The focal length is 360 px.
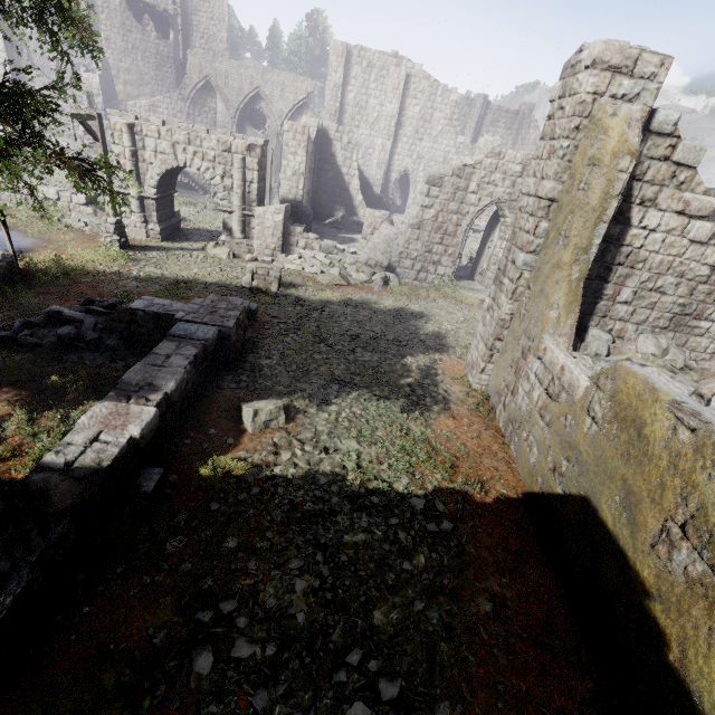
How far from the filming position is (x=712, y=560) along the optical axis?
3.27m

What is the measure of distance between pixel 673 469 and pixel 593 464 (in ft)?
3.96

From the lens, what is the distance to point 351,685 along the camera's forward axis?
3.70 meters

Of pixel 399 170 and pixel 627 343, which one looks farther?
pixel 399 170

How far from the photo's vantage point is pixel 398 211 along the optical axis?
3753cm

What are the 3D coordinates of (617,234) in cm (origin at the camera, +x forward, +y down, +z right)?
(780, -269, 567)

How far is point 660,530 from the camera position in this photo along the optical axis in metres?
3.88

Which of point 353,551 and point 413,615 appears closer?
point 413,615

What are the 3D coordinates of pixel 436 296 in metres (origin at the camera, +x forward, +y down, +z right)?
(16.44, -2.80, 3.62)

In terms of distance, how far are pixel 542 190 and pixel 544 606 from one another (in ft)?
24.3

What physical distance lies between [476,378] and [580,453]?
13.9 ft

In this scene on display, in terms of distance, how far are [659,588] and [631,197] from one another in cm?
730

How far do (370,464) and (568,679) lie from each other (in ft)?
12.1

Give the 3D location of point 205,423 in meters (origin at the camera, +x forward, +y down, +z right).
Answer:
(6.78, 1.26, -2.89)

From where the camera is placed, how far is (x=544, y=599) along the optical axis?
4797 millimetres

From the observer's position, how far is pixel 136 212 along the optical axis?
1620 centimetres

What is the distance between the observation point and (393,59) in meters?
29.2

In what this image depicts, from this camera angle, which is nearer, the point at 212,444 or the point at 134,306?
the point at 212,444

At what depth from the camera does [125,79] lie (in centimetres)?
3550

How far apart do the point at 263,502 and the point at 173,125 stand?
16.3m

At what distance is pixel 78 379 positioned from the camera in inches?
279

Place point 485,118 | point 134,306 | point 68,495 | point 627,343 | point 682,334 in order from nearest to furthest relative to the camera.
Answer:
point 68,495
point 627,343
point 134,306
point 682,334
point 485,118

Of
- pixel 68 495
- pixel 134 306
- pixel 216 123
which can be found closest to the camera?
pixel 68 495
